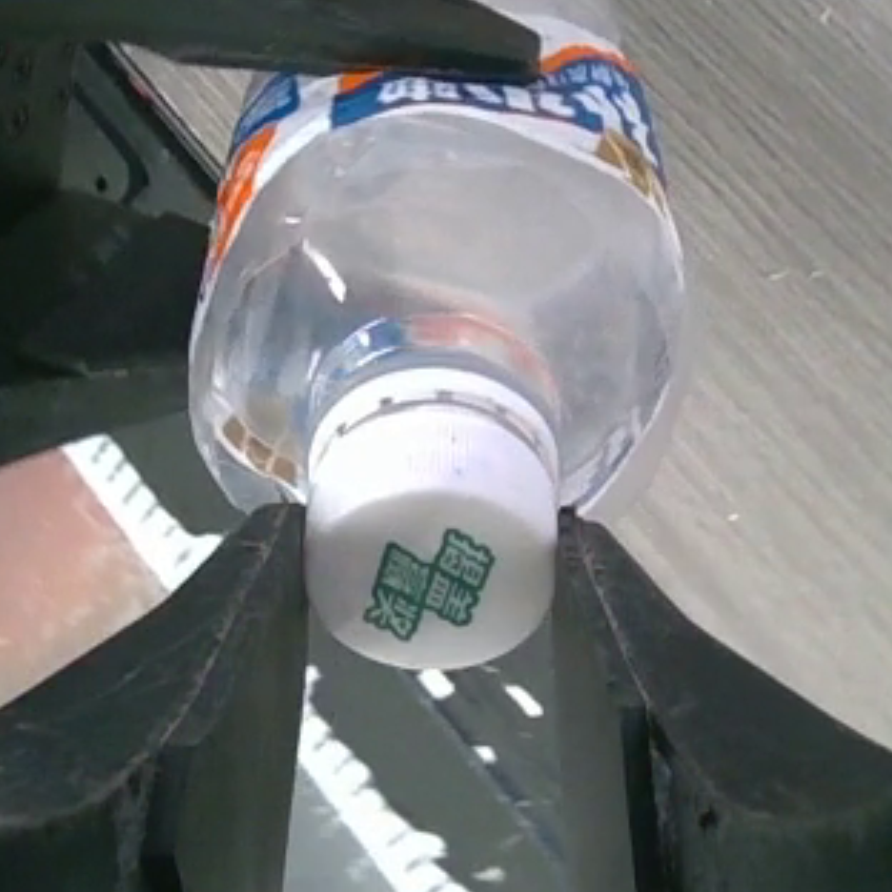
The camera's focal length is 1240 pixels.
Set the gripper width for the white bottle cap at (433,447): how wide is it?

2.7cm

